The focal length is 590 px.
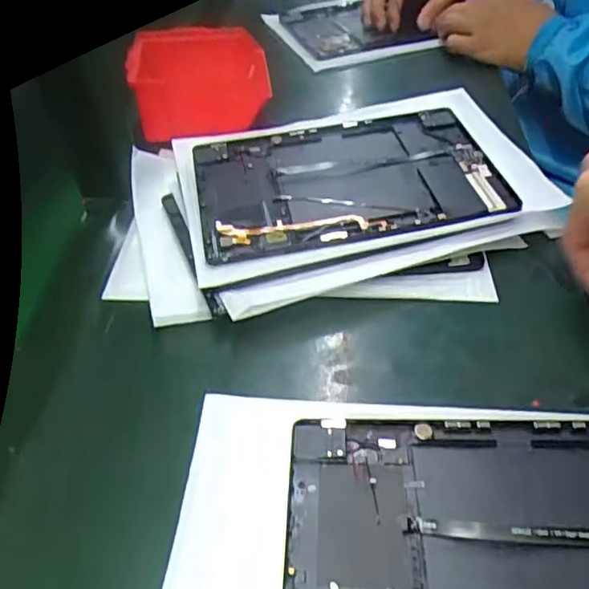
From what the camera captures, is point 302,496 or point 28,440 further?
point 28,440

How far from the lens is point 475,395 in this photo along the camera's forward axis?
360mm

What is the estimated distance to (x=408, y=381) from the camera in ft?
1.210

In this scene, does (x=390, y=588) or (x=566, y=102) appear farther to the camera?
(x=566, y=102)

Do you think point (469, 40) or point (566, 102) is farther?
point (469, 40)

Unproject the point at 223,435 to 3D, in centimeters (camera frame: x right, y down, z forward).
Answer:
(-4.0, 8.0, 33.9)

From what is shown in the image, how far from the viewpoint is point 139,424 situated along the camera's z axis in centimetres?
35.4

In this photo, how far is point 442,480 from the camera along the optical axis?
320mm

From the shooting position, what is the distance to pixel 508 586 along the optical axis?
0.278 meters

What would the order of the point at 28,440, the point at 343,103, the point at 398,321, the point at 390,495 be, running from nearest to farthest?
the point at 390,495 → the point at 28,440 → the point at 398,321 → the point at 343,103

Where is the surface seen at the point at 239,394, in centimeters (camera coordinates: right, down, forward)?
(-3.4, 6.1, 36.4)

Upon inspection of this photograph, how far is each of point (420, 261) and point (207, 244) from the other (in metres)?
0.154

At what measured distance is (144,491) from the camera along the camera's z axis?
326 mm

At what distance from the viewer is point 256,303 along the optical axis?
391 millimetres

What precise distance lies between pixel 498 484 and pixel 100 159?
37.4 centimetres

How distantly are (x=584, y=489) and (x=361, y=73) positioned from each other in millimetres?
535

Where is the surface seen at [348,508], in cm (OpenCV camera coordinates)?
(2.8, 11.2, 31.2)

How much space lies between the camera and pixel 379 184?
0.477 m

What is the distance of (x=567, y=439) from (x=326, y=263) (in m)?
0.186

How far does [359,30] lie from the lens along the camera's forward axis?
2.481 ft

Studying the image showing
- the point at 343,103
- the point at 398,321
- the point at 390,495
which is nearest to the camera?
the point at 390,495

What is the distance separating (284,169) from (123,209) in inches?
5.44

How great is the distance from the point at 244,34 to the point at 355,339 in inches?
13.88
